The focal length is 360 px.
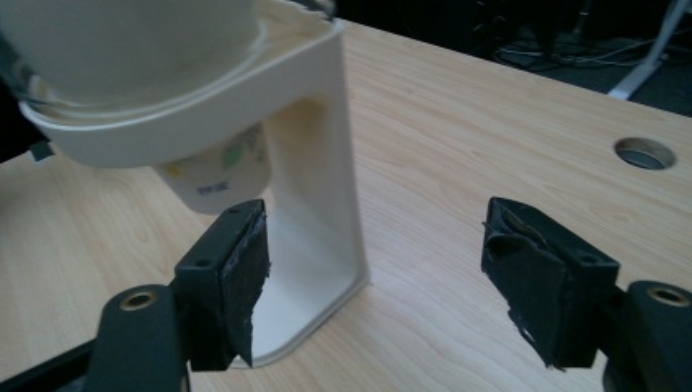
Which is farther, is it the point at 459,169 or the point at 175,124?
the point at 459,169

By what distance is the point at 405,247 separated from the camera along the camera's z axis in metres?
0.29

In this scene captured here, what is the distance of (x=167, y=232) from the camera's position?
32.8cm

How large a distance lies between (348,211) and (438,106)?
0.27m

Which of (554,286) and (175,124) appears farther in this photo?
(175,124)

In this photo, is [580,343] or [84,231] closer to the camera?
[580,343]

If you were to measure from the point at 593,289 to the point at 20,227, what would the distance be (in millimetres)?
469

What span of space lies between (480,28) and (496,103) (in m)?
1.47

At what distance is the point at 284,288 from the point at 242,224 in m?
0.19

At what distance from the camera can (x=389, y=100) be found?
1.451 feet

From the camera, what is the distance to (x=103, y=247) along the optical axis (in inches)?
12.72

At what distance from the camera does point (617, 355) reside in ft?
0.20

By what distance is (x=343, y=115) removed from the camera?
16.6 centimetres

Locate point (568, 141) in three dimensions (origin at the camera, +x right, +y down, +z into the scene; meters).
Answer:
(0.228, -0.057, 0.358)

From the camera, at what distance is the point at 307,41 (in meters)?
0.14

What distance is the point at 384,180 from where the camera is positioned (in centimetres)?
34.6

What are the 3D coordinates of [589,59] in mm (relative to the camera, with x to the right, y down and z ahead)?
(1129, -632, 1615)
